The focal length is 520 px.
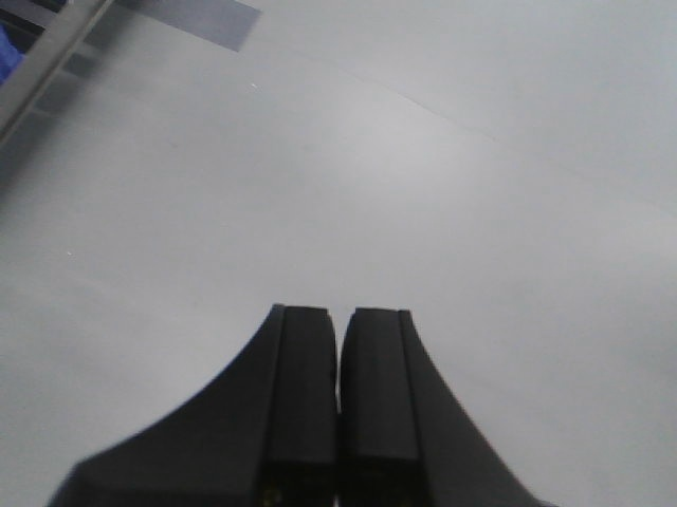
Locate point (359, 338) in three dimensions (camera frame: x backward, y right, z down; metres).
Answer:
(-0.097, 0.006, 0.020)

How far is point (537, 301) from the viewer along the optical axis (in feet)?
3.546

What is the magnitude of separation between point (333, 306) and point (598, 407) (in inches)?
21.30

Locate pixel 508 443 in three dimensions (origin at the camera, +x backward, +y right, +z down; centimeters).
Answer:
(-97.6, 33.7, 39.6)

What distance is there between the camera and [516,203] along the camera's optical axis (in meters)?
1.168

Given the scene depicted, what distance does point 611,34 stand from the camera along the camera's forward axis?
1.395 m

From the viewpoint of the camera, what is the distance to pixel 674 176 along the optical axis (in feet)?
4.029

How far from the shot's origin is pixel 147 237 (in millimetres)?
1078

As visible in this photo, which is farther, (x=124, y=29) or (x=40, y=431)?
(x=124, y=29)

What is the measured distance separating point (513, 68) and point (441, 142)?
0.305m

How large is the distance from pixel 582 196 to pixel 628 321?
0.287 m

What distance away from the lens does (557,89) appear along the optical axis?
1307mm

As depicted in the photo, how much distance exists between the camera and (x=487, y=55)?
133.4 cm

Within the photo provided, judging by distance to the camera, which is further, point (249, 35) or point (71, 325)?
point (249, 35)

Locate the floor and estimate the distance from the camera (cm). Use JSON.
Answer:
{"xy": [423, 158], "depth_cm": 119.8}

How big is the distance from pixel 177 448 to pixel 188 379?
3.192ft

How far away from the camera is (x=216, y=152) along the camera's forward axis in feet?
3.833
